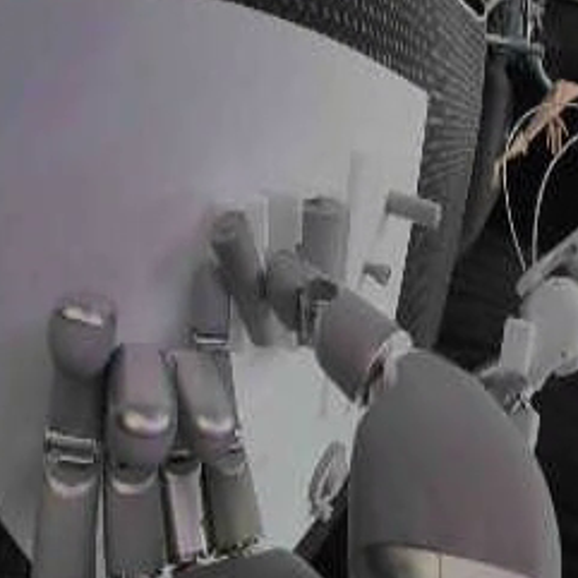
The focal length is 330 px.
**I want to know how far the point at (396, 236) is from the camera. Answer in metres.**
Around 0.314 metres.

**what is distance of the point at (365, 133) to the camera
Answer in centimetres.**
I'd estimate 21.9 centimetres.

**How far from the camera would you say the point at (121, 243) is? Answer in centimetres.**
The depth is 10.3 centimetres.

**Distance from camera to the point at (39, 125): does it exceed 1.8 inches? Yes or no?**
yes

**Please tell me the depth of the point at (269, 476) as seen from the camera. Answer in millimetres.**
Its depth is about 227 millimetres.

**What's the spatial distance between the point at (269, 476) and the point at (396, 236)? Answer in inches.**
They're about 8.5 inches apart.

